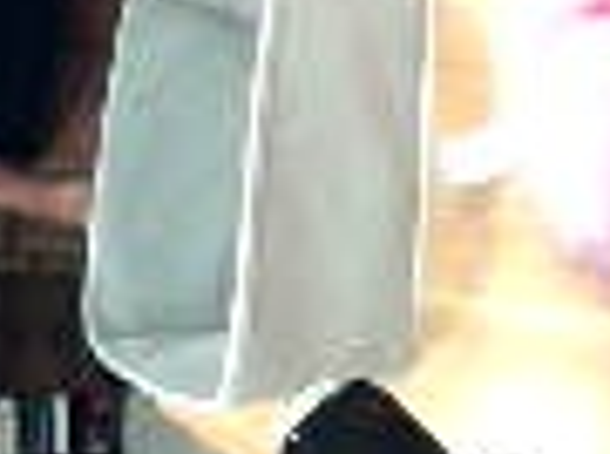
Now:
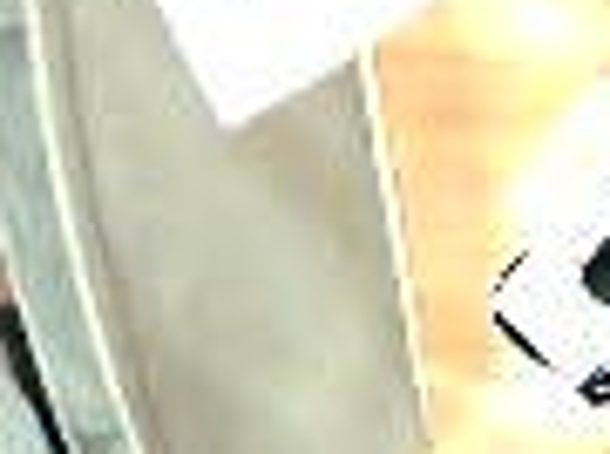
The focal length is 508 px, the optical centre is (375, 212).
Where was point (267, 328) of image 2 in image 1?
[343, 189]
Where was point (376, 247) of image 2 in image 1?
[413, 183]
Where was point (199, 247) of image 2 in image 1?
[324, 116]
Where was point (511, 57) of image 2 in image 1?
[525, 71]
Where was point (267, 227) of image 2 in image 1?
[360, 128]
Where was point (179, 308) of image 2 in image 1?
[304, 143]
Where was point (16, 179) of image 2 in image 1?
[136, 97]
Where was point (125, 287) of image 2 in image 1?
[282, 113]
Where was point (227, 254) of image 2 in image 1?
[335, 129]
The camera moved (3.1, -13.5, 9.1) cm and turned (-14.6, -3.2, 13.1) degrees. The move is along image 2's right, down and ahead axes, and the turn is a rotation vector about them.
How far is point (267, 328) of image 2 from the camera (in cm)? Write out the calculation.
In image 1: (343, 189)
Lens distortion: small
Corrected for the turn = (343, 189) rotated by (14.6, 3.2, -13.1) degrees = (351, 61)
Disparity in y = 61 - 328 = -267 px
Pixels from centre = 61 - 212 = -151 px
Depth = (focal length * move down - pixels from centre * move ahead) / disparity = (508 * (-13.5) - (-151) * 9.1) / (-267) = (-6858 - (-1374.1)) / (-267) = -5483.9 / (-267) = 20.5 cm
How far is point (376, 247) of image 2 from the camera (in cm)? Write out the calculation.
In image 1: (413, 183)
Lens distortion: small
Corrected for the turn = (413, 183) rotated by (14.6, 3.2, -13.1) degrees = (421, 37)
Disparity in y = 37 - 247 = -210 px
Pixels from centre = 37 - 212 = -175 px
Depth = (focal length * move down - pixels from centre * move ahead) / disparity = (508 * (-13.5) - (-175) * 9.1) / (-210) = (-6858 - (-1592.5)) / (-210) = -5265.5 / (-210) = 25.1 cm
